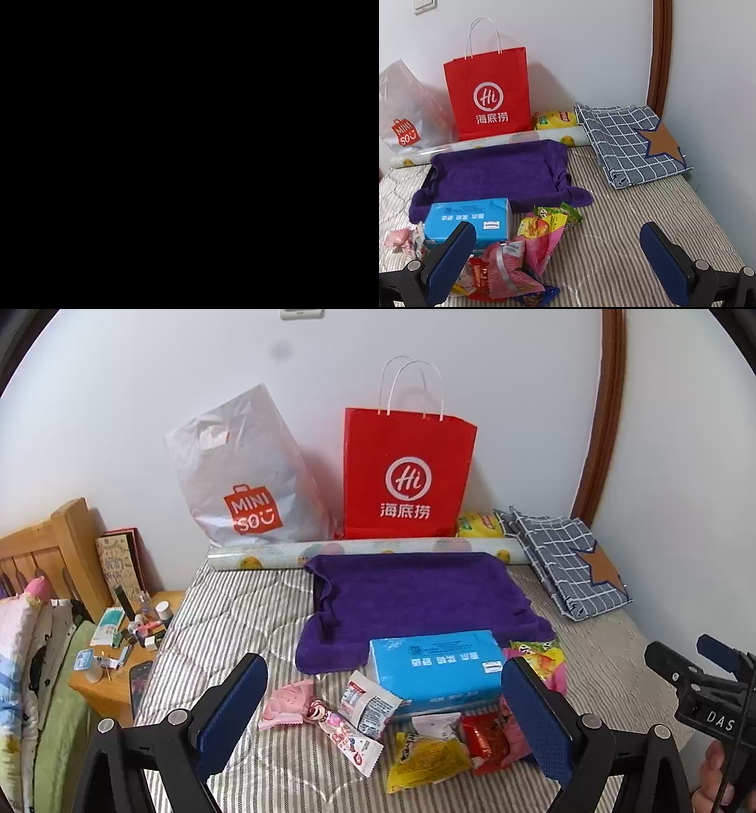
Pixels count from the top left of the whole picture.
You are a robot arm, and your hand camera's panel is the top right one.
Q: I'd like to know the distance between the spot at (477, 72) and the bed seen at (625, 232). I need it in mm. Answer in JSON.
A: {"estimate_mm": 506}
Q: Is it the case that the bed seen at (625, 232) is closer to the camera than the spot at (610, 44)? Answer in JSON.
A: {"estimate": true}
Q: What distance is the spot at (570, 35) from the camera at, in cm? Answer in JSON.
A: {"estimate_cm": 55.2}
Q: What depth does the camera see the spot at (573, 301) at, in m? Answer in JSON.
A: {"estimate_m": 0.225}
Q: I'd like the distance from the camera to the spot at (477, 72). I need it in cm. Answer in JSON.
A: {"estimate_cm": 44.3}
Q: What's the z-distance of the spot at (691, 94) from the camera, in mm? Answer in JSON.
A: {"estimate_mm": 520}
